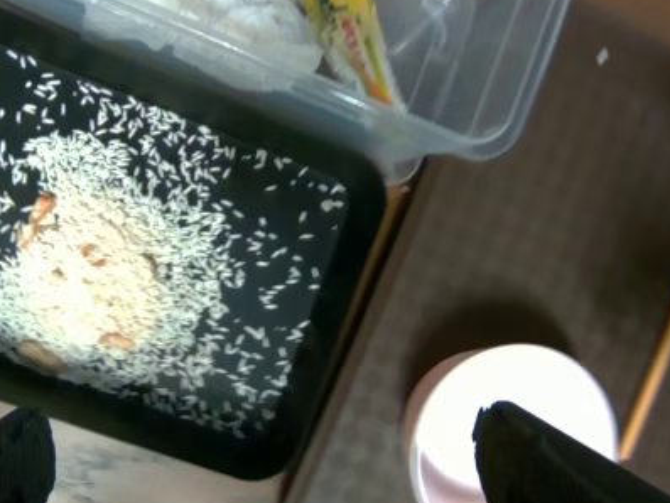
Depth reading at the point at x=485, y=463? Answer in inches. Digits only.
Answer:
3.6
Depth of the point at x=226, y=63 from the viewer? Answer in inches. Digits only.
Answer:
9.6
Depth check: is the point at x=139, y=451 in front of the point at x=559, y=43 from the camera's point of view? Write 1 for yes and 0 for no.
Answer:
1
